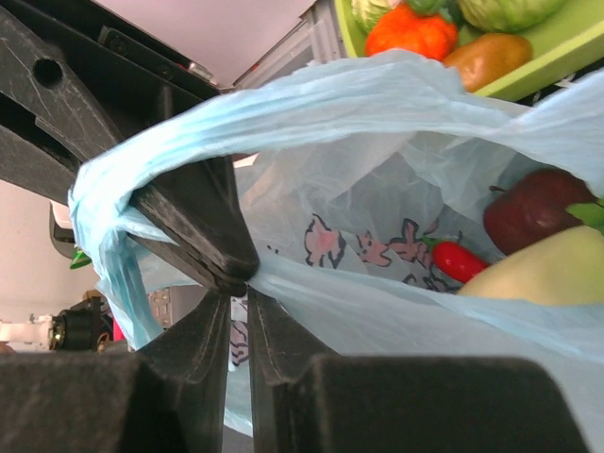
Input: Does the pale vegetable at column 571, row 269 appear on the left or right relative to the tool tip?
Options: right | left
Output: right
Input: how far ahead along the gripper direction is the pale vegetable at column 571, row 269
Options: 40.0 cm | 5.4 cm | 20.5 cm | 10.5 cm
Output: 5.4 cm
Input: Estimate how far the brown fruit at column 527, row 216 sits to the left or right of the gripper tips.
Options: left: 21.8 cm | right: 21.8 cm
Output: right: 21.8 cm
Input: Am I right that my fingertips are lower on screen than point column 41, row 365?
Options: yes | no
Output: no
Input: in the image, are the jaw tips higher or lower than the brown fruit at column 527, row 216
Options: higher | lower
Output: lower
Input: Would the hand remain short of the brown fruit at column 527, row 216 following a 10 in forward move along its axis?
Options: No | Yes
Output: No
